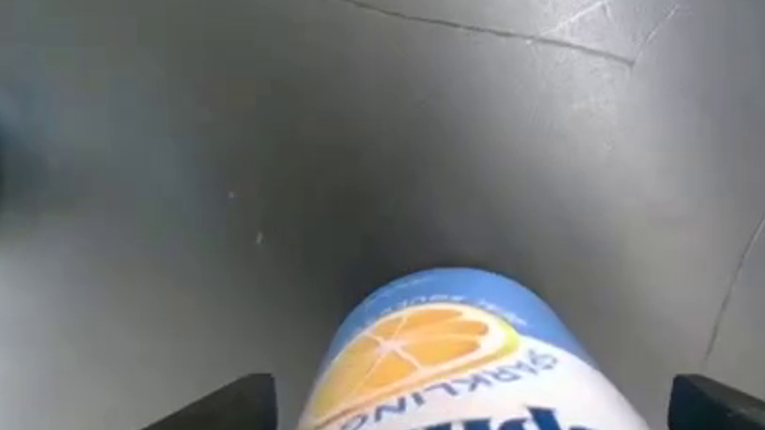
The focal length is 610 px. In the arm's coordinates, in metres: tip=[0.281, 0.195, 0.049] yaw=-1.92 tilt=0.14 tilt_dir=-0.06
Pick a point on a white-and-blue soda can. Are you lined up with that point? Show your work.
White-and-blue soda can: pixel (444, 425)
Going straight down, the gripper lands at: (457, 321)
Error right in the picture: about -0.005 m
Error up in the picture: about 0.012 m, ignoring height (the point only appears below the landing spot because of the viewpoint)
Picture right, in the arm's axes = (cos(yaw), sin(yaw)) = (cos(-1.92), sin(-1.92)) = (-0.342, -0.940)
Picture up, in the arm's axes = (-sin(yaw), cos(yaw)) = (0.940, -0.342)
Move = error right * picture right + error up * picture up = -0.005 * (-0.342, -0.940) + 0.012 * (0.940, -0.342) = (0.013, 0.001) m
New position = tip + move = (0.281, 0.195) + (0.013, 0.001) = (0.294, 0.196) m
Length of the move = sqrt(0.013^2 + 0.001^2) = 0.013 m
Lined up (within 0.02 m)? 0.013 < 0.02, so yes
